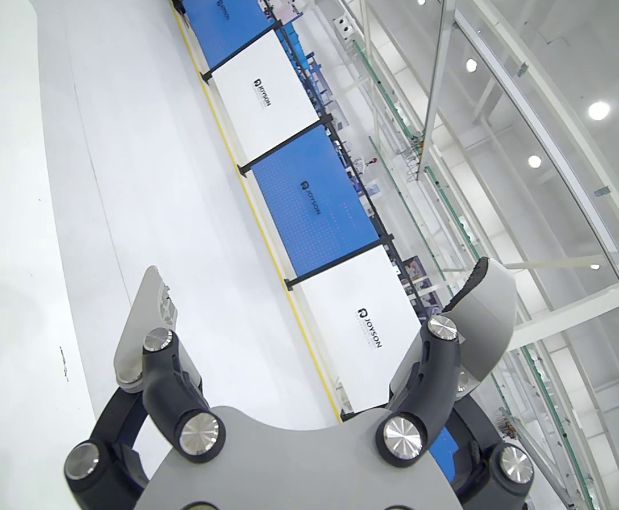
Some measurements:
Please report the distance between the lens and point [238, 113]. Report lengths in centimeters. 213.5 cm
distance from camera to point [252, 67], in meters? 2.061 m
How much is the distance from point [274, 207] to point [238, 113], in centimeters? 84.1 cm
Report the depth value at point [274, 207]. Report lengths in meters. 2.019 m
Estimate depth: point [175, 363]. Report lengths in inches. 3.3 in
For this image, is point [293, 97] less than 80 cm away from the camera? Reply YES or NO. NO
